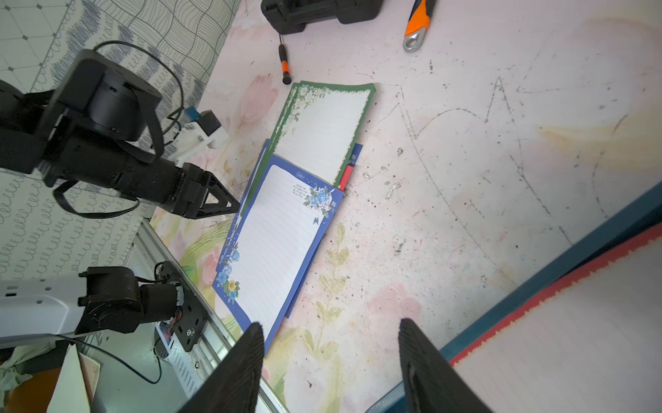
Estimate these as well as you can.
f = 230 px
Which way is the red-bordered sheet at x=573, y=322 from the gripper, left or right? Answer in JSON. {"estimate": "right"}
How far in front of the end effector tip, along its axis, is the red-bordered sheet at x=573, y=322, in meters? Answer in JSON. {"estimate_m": 0.058}
